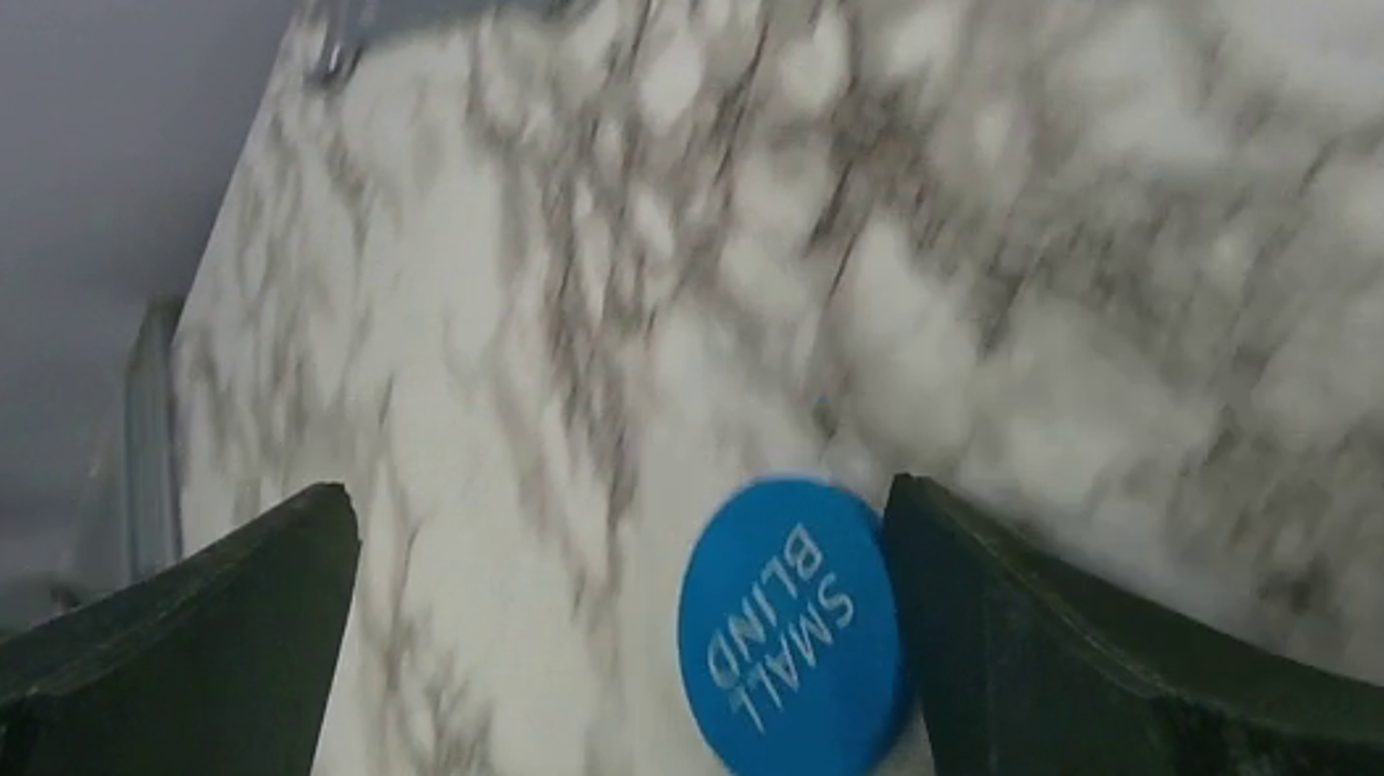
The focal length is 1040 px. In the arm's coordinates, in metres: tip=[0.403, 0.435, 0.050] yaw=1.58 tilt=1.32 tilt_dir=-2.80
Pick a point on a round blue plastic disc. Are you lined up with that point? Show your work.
Round blue plastic disc: pixel (798, 690)
Going straight down, the gripper lands at: (766, 518)
Gap right in the image ≈ 0.006 m
Gap up in the image ≈ -0.026 m
Image right, in the arm's axes = (cos(yaw), sin(yaw)) = (cos(1.58), sin(1.58)) = (-0.009, 1.000)
Image up, in the arm's axes = (-sin(yaw), cos(yaw)) = (-1.000, -0.009)
Move = gap right · image right + gap up · image up = 0.006 · (-0.009, 1.000) + (-0.026) · (-1.000, -0.009) = (0.026, 0.006) m
Goal = tip + move = (0.403, 0.435) + (0.026, 0.006) = (0.429, 0.441) m
Distance to move = √(0.026² + 0.006²) = 0.027 m
Lined up (within 0.02 m)? 0.027 ≥ 0.02, so no
